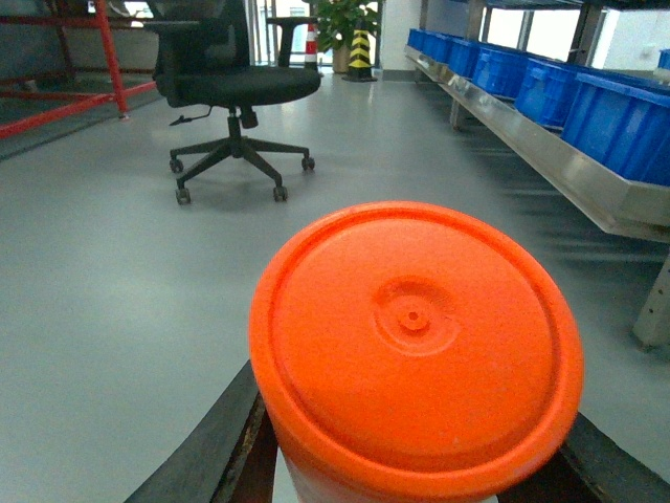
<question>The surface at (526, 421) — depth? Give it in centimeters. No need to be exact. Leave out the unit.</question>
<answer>6</answer>
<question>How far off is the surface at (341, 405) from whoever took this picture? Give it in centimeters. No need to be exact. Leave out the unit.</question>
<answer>6</answer>
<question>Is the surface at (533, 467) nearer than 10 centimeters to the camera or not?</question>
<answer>Yes.</answer>
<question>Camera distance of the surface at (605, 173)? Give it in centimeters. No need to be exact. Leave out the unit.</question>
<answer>85</answer>
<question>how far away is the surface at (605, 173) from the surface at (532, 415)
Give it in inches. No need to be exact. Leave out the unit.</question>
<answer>38</answer>
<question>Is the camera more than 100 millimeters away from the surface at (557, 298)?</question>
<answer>No.</answer>
